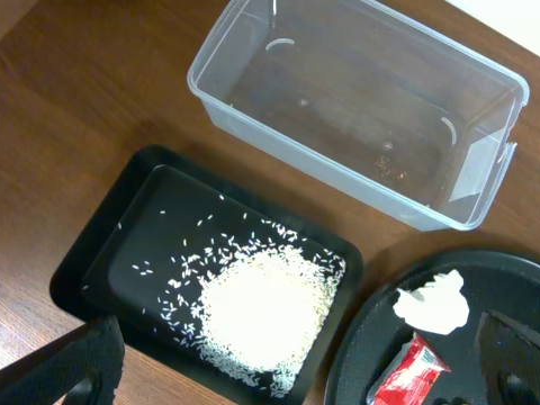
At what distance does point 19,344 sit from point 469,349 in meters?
0.480

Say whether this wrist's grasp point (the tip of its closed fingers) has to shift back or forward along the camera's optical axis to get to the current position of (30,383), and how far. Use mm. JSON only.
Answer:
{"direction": "back", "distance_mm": 27}

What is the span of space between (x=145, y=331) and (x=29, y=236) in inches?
6.43

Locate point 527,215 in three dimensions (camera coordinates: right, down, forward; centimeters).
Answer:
(32.4, 1.6, 43.0)

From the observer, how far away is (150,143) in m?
0.443

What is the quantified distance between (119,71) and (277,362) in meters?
0.390

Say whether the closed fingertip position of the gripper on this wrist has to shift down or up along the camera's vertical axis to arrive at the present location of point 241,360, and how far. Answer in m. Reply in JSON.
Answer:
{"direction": "down", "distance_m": 0.133}

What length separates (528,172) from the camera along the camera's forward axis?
17.45 inches

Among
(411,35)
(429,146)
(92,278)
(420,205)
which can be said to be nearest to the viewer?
(420,205)

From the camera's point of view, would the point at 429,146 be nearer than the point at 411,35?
No

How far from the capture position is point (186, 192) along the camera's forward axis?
1.403 feet

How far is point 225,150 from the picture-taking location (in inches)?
17.44

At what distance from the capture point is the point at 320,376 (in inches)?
15.23

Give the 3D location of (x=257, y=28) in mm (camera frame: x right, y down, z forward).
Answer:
(-15, -208, 440)

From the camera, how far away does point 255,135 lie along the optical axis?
0.384 meters

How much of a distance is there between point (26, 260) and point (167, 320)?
0.536ft

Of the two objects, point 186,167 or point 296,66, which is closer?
point 186,167

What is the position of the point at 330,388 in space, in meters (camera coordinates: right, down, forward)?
(0.063, 0.194, 0.373)

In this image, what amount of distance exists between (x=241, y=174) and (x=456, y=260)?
10.65 inches

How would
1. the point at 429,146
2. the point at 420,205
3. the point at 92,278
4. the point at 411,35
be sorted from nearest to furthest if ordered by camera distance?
the point at 420,205, the point at 411,35, the point at 92,278, the point at 429,146

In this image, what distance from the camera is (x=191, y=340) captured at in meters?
0.393

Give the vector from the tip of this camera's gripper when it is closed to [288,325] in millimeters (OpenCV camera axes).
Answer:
(13, 100, 301)

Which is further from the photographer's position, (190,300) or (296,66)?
(296,66)

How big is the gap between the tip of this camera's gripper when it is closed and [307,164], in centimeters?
30.8

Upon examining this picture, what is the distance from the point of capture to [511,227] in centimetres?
42.7

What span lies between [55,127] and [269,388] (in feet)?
1.247

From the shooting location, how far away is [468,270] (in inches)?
16.15
